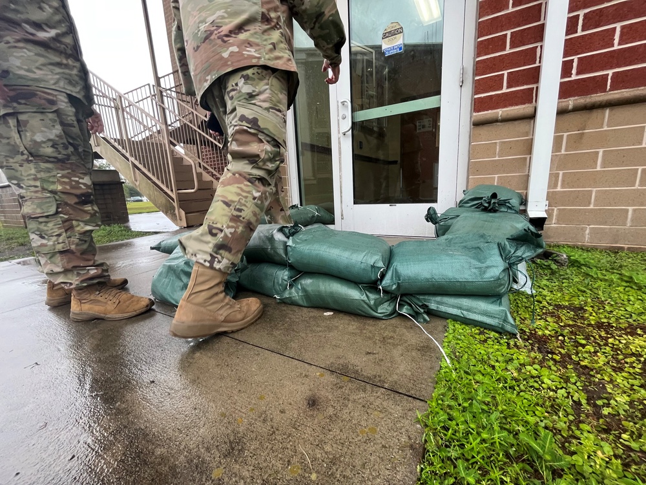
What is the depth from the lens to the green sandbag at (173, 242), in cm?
183.7
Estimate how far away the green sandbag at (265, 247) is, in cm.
128.5
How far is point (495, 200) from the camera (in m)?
1.617
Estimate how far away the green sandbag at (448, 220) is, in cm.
157.4
